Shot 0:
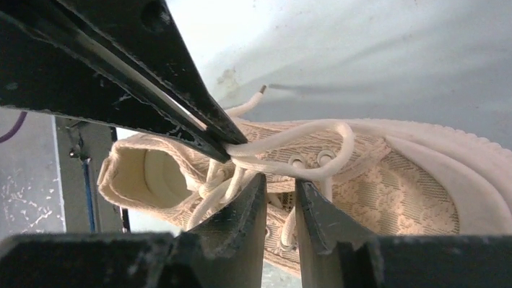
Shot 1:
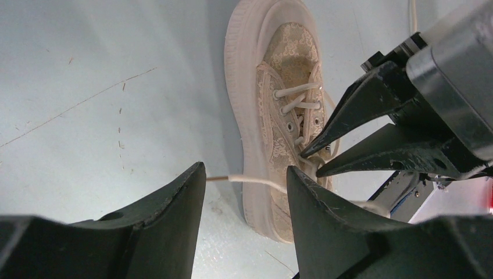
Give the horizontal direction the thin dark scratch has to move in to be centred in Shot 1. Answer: right
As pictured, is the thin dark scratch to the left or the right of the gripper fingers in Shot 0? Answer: right
